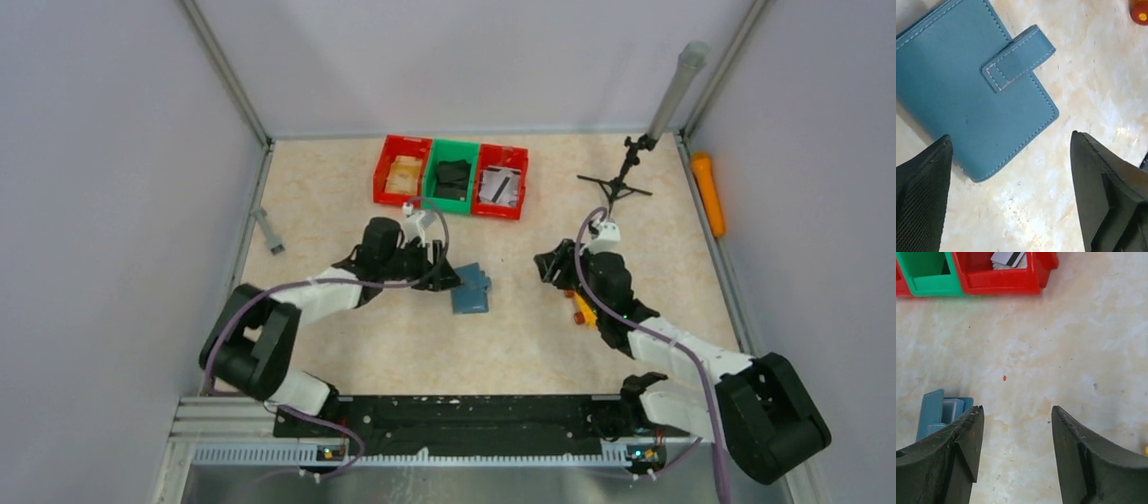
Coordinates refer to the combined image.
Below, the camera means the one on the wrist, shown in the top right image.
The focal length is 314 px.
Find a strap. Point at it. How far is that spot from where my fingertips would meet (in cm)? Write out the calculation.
Where the fingertips would meet: pixel (1016, 140), depth ≈ 14.9 cm
Strap: pixel (1019, 56), depth ≈ 19.2 cm
Forward = object depth − fingertip depth = 19.2 − 14.9 = 4.3 cm
Right of the fingertips ≈ 0.2 cm
Down from the fingertips ≈ -4.6 cm
Total distance = √(forward² + right² + down²) = √(4.3² + 0.2² + (-4.6)²) = 6.3 cm
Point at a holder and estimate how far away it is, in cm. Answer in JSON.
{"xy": [965, 82], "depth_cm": 18.1}
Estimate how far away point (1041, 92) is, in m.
0.214
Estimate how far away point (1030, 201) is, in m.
0.260
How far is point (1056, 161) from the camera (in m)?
0.280
